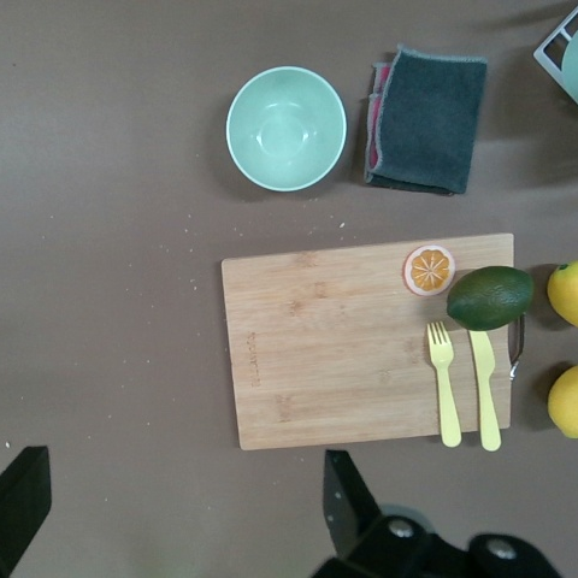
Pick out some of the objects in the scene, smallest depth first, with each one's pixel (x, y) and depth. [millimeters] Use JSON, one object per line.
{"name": "green avocado", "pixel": [488, 298], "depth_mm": 474}
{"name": "dark teal cloth", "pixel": [425, 133], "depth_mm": 495}
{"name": "mint green bowl", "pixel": [287, 125], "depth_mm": 501}
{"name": "orange slice", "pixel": [429, 270], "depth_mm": 521}
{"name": "yellow fork", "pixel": [441, 347], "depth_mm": 531}
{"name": "yellow knife", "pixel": [484, 363], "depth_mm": 540}
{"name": "wooden cutting board", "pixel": [328, 347], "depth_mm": 547}

